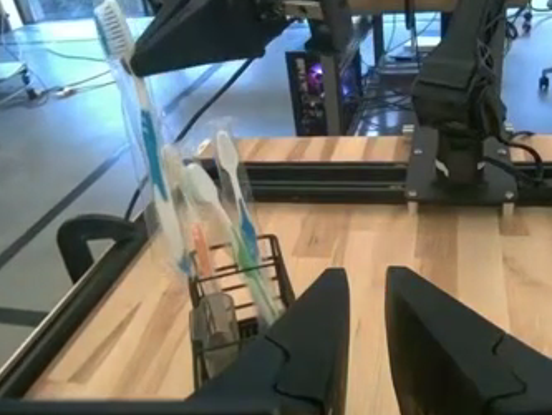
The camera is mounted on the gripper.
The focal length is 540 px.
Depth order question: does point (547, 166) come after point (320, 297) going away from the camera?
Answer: Yes.
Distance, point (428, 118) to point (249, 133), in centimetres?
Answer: Around 225.6 cm.
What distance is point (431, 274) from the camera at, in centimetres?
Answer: Around 52.3 cm.
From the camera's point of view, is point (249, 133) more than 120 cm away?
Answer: Yes.
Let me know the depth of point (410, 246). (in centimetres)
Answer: Around 56.7 cm.
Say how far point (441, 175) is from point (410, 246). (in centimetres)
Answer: Around 11.1 cm.
